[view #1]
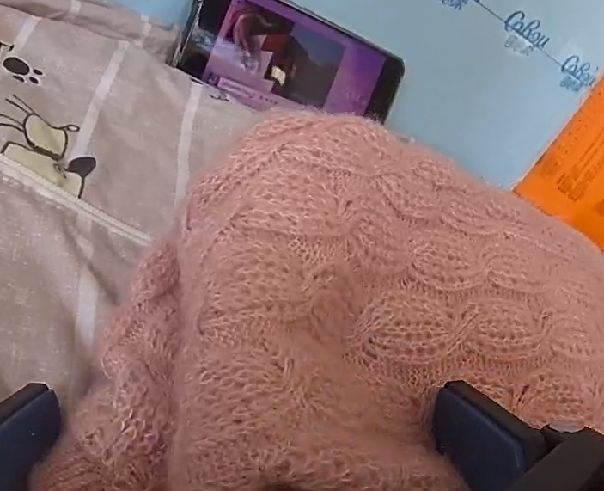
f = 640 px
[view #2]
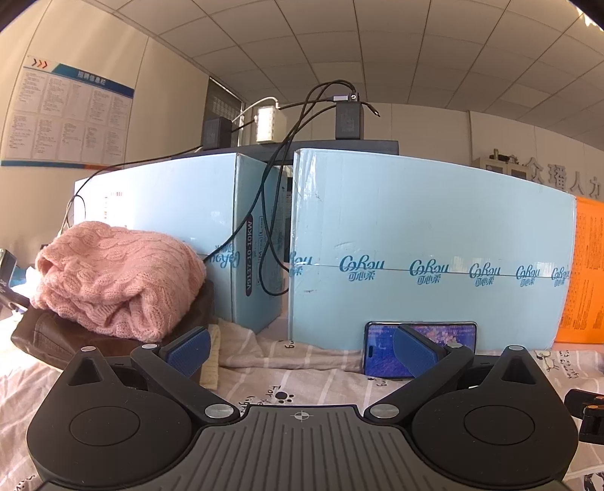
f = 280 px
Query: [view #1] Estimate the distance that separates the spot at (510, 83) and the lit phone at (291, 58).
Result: 20.9 centimetres.
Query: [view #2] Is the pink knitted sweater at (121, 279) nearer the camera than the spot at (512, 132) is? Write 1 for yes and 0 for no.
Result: 1
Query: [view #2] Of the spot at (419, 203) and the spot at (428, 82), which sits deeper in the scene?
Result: The spot at (428, 82).
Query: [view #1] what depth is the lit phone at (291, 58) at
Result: 39.4 centimetres.
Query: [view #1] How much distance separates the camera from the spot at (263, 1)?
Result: 37.2 centimetres.
